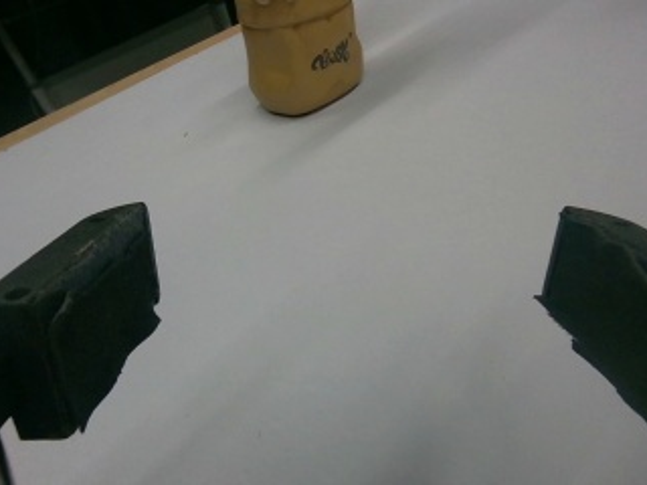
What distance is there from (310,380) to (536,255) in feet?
0.347

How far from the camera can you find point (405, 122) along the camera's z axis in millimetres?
279

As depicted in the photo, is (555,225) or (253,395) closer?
(253,395)

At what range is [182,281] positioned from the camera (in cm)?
21.0

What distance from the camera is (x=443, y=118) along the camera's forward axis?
0.901ft

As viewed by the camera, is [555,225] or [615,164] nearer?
[555,225]

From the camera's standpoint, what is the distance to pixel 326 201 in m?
0.235

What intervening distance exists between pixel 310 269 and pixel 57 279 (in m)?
0.136

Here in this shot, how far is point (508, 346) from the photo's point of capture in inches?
6.07

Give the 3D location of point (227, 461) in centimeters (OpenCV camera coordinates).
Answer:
(-3.1, 7.2, 14.2)

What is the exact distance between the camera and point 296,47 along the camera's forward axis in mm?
277

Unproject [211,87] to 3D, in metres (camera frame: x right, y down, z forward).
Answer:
(-0.099, -0.136, 0.385)

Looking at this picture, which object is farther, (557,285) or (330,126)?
(330,126)

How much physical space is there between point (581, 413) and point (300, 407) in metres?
0.089

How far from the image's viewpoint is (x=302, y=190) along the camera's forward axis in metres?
0.246

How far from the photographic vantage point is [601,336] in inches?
3.17

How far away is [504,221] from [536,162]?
49 mm
